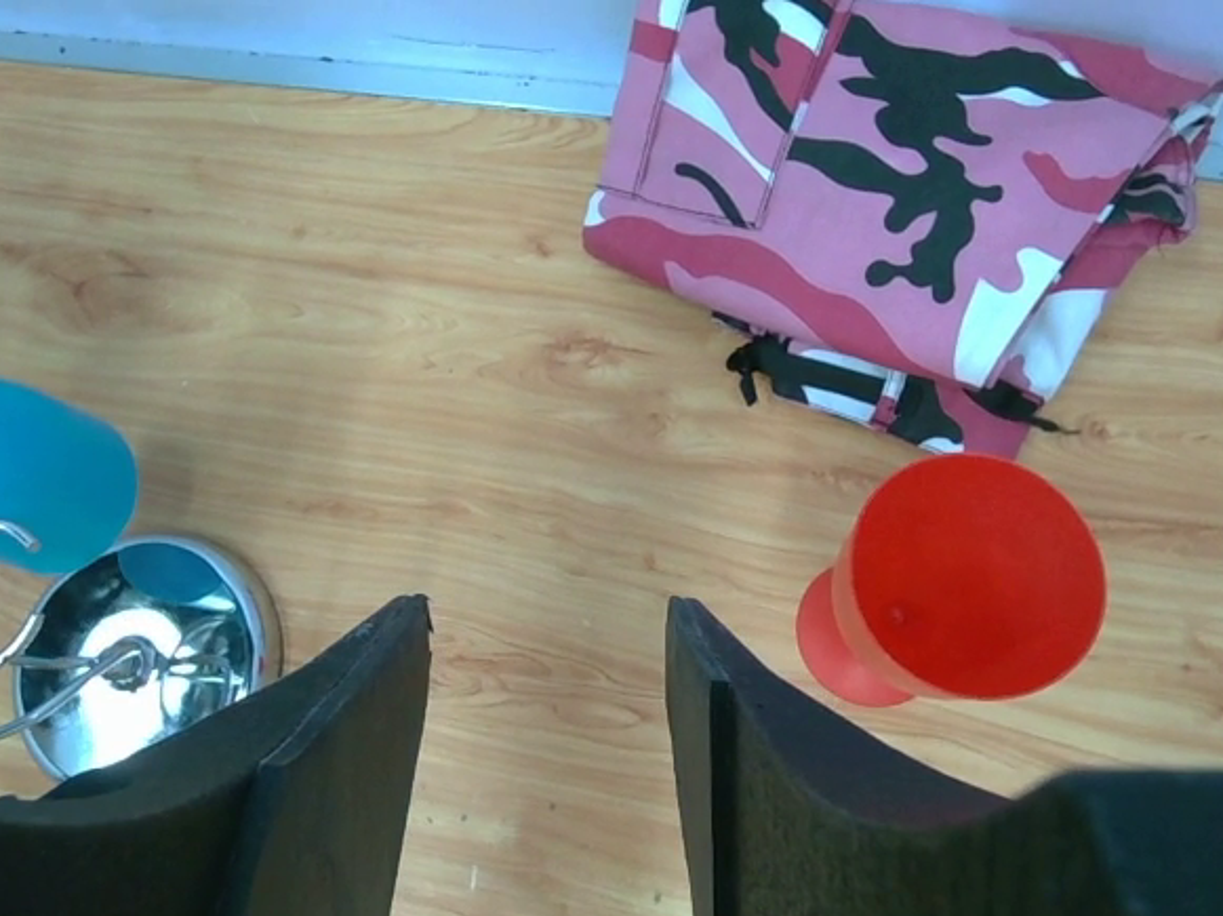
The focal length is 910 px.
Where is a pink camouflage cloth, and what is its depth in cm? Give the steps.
Position in the image: (901, 169)
Opposite edges: (608, 143), (1129, 272)
Size in pixels = √((1129 − 608)² + (272 − 143)²) = 537 px
Actual size ≈ 26.4 cm
Depth = focal length × actual size ÷ size in pixels = 910 × 26.4 ÷ 537 = 44.7 cm
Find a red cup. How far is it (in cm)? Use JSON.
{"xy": [952, 611], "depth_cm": 37.1}
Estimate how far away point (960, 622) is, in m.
0.366
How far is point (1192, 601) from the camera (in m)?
0.442
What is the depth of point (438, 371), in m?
0.515
